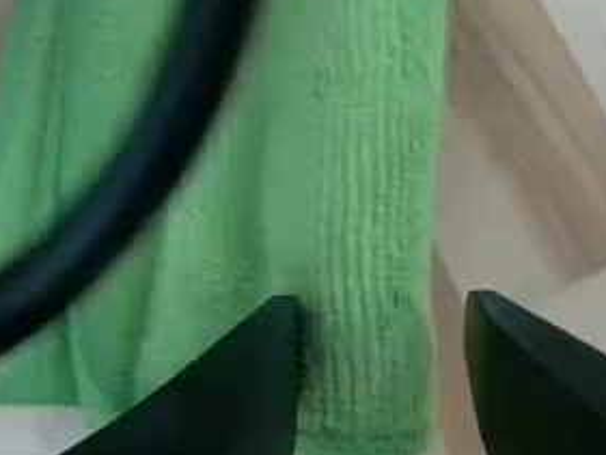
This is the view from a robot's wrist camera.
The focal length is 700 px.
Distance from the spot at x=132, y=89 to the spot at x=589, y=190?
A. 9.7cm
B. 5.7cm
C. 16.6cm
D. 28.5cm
A
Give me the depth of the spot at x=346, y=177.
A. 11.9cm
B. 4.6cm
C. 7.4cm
A
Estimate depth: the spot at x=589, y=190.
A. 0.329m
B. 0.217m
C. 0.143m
C
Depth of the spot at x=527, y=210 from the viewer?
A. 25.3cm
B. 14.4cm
B
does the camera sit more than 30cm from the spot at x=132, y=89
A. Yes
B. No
B
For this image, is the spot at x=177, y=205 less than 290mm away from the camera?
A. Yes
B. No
A
